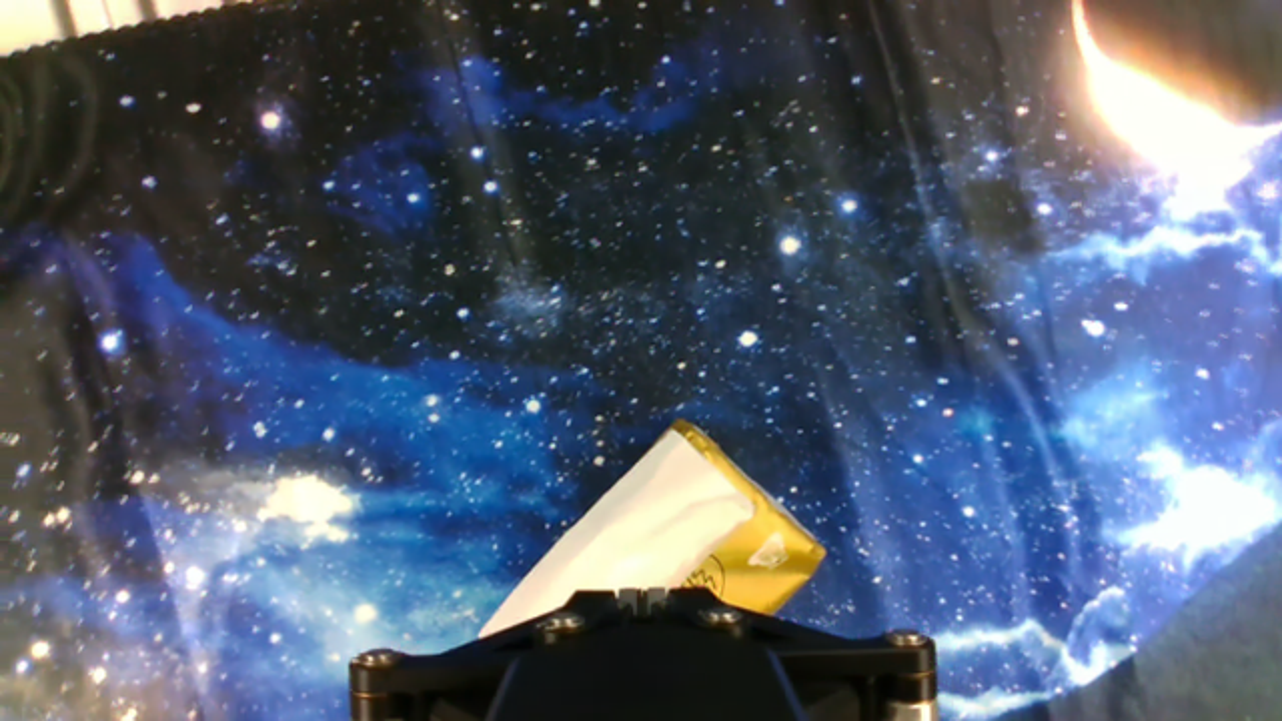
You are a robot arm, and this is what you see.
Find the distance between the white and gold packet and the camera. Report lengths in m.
0.401 m
